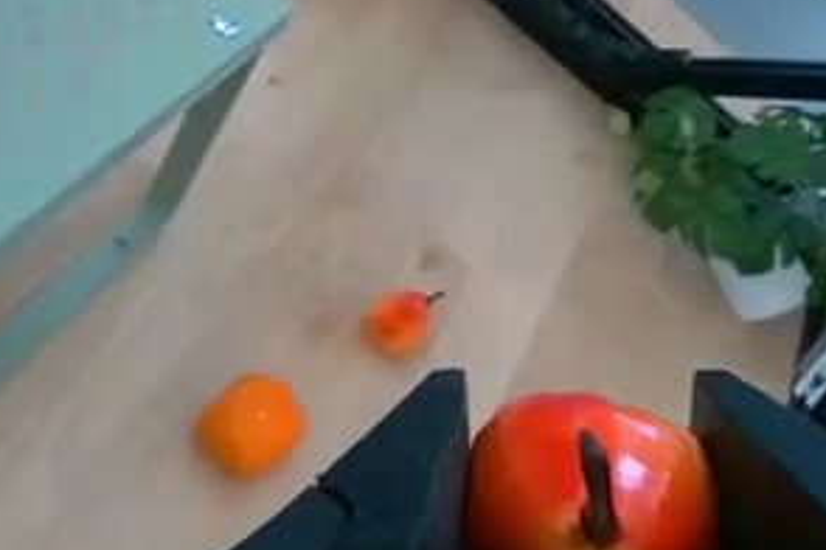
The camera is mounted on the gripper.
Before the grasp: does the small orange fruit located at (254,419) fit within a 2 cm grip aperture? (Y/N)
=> N.
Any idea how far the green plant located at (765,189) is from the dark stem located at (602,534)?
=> 52.6 cm.
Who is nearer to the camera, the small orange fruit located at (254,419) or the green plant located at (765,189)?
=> The small orange fruit.
